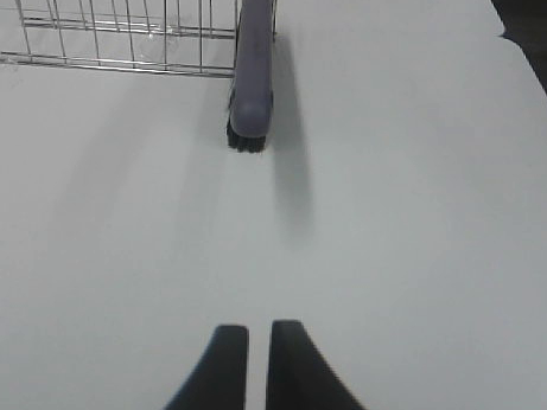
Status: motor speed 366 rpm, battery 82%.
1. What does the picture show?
A robot gripper's dark fingers point toward a brush with dark bristles lying by a metal wire rack on a smooth, light surface.
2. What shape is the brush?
It is long and narrow with a rounded end.
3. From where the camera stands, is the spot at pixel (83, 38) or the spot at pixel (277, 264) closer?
the spot at pixel (277, 264)
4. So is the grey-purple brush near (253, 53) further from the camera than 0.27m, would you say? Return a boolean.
true
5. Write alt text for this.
A grey-purple brush and a wire rack on a pale surface, with dark gripper fingers at the bottom edge.
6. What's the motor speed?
366 rpm
